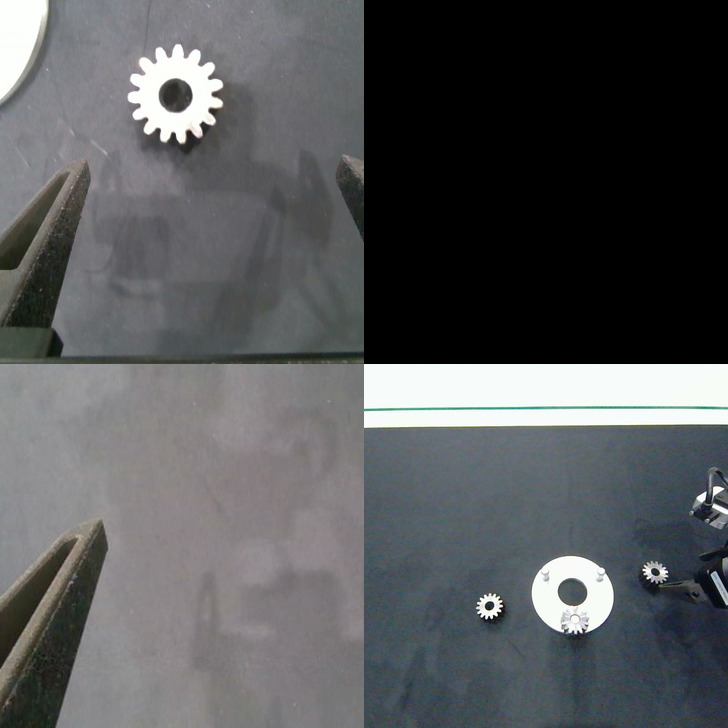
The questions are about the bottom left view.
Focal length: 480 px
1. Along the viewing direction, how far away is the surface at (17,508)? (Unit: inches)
Around 13.5 inches.
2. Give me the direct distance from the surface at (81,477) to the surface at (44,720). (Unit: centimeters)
Around 25.9 centimeters.
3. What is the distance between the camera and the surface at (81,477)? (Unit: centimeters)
Around 33.4 centimeters.
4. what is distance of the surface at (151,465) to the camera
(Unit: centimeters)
Around 32.4 centimeters.
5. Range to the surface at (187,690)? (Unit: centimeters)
Around 31.8 centimeters.
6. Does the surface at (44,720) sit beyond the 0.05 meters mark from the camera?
Yep.
